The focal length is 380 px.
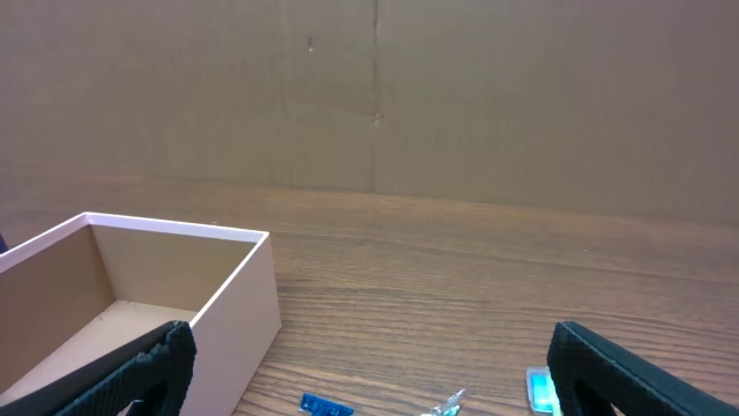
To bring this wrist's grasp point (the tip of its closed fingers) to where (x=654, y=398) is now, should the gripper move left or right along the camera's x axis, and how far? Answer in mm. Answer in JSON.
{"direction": "right", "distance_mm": 47}

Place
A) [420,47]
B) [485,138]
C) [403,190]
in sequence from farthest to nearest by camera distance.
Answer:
[403,190] > [485,138] > [420,47]

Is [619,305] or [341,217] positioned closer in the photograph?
[619,305]

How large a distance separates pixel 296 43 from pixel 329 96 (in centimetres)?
9.2

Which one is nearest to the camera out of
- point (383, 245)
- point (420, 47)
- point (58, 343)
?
point (58, 343)

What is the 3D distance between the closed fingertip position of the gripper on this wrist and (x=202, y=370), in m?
0.188

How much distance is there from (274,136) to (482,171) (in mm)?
350

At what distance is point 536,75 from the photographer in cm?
52.8

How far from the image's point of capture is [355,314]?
380 millimetres

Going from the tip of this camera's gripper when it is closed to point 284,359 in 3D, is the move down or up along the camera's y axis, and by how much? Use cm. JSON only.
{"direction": "down", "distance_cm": 10.0}

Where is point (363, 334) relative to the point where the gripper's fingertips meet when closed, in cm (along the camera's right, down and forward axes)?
(-0.3, 8.8, 26.2)

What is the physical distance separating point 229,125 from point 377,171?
26.6 centimetres

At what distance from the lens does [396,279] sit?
43.5 cm

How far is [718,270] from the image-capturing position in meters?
0.453

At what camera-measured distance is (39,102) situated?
0.687m

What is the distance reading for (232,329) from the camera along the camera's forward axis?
0.267 meters

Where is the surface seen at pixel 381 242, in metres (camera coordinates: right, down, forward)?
(0.021, 0.049, 0.510)

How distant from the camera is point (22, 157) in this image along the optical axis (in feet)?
2.468

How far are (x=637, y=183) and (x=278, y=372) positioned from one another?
0.575 m

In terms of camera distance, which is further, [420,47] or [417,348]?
[420,47]

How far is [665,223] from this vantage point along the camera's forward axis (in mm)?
561

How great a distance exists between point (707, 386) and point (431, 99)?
17.48 inches

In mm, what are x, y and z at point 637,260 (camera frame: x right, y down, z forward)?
(344, 69, 470)

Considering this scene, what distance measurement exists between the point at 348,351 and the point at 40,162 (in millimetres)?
793

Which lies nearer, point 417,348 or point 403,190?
point 417,348

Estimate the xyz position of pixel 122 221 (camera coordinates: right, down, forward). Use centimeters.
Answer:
(-22.8, 1.4, 34.8)

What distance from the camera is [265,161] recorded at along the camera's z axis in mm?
661
